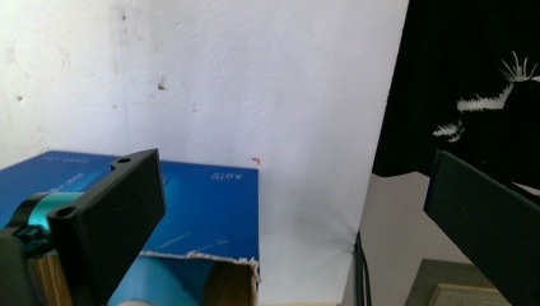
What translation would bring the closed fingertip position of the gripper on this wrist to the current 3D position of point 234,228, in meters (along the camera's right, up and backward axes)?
(-0.037, -0.052, -0.102)

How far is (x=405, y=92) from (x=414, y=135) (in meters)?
0.074

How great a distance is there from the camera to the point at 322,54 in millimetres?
302

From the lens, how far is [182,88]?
307 millimetres

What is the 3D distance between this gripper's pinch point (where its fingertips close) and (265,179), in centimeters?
23.4

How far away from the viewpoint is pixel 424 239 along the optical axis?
1.163 m

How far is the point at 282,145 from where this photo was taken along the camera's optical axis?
333 millimetres

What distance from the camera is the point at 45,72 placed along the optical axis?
0.296m

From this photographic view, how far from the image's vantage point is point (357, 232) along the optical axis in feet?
1.237

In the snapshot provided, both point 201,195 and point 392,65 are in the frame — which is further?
point 392,65

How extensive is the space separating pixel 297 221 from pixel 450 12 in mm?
306

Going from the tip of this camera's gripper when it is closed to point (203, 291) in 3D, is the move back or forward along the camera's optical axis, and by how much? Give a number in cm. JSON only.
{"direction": "forward", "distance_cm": 9.5}

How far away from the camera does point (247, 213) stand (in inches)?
9.45

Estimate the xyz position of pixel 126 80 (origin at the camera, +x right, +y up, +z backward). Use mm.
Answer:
(-158, 79, -302)

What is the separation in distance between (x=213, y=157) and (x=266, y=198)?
3.36 inches

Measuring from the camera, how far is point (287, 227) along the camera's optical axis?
369 mm

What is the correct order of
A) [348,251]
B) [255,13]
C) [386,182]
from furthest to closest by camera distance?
1. [386,182]
2. [348,251]
3. [255,13]

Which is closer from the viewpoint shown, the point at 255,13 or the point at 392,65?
the point at 255,13

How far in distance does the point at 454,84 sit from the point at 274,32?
251 mm

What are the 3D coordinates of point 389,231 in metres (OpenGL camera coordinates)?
(0.493, -0.325, -1.142)

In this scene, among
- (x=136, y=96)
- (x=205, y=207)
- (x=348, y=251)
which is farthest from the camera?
(x=348, y=251)

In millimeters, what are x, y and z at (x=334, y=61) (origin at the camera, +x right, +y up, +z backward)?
(71, 101, -305)

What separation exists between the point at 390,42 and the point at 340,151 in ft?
0.433

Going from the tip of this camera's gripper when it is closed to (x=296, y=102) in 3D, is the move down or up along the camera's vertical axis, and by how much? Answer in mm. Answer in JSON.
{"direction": "up", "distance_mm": 65}

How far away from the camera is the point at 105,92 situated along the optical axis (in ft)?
1.001

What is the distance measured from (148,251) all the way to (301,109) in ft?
0.706

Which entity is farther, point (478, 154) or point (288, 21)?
point (478, 154)
